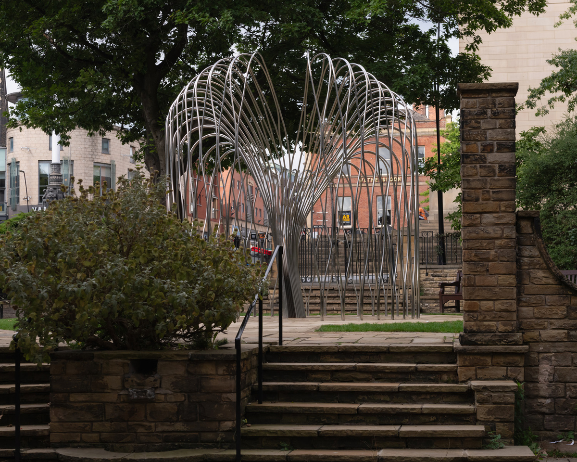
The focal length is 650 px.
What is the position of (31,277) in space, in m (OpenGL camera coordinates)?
(-1.91, -0.35, -4.84)

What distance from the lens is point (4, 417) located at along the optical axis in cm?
555

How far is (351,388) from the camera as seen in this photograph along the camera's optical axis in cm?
566

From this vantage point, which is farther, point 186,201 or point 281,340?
point 186,201

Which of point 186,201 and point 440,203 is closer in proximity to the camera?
point 186,201

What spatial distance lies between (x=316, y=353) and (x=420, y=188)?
36.8 m

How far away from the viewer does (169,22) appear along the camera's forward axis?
1368cm

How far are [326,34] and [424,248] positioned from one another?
856 cm

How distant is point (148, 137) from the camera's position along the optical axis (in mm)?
15266

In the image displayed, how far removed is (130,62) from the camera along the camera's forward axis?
14.3m

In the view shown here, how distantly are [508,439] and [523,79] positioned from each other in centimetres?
2786

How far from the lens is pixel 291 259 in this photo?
9.86 meters

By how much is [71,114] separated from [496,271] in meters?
12.8

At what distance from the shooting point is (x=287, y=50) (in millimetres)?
13781

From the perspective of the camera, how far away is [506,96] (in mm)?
5688

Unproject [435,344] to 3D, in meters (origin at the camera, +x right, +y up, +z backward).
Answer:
(1.35, -1.04, -5.97)

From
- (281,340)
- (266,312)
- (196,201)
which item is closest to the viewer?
(281,340)

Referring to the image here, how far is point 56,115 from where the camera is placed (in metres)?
15.5

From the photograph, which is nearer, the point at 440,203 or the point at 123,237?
the point at 123,237

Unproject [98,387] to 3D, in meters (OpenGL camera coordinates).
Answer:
(-1.54, -1.27, -5.31)

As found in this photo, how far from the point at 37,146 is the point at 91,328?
45606 millimetres

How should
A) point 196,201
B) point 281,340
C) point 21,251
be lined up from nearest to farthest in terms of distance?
point 21,251
point 281,340
point 196,201

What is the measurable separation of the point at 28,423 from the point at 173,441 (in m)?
1.36
